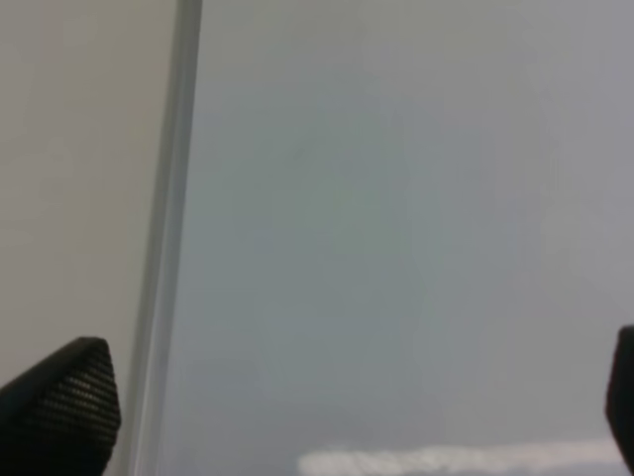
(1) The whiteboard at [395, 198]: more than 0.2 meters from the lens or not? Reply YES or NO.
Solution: YES
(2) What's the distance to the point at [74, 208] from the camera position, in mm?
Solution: Depth: 404 millimeters.
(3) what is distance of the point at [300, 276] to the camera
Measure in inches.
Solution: Depth: 16.5 inches.
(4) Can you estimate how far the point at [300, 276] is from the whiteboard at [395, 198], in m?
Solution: Close to 0.090 meters.
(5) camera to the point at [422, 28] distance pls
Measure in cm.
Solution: Somewhere near 50.4 centimeters.
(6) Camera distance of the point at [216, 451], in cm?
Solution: That's 37.3 centimeters.
